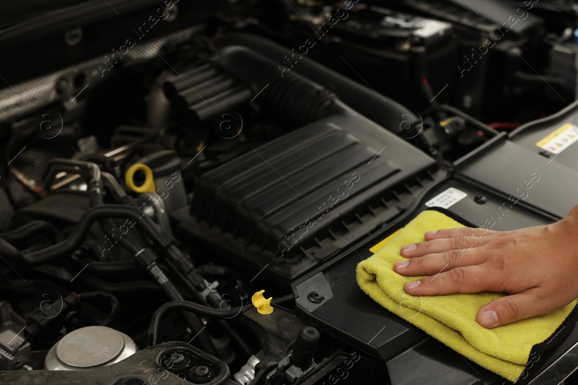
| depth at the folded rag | 71.5 cm. |
